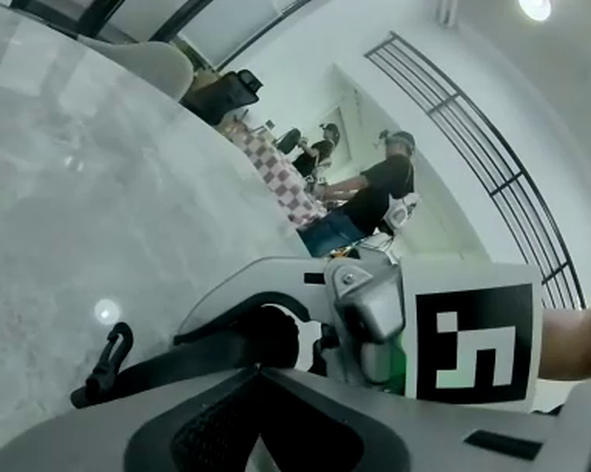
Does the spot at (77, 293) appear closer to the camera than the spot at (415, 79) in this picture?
yes

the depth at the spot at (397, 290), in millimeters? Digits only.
99

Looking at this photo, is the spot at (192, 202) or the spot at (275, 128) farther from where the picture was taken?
spot at (275, 128)

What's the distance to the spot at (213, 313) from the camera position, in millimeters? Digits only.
133

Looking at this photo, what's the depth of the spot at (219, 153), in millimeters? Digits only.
518

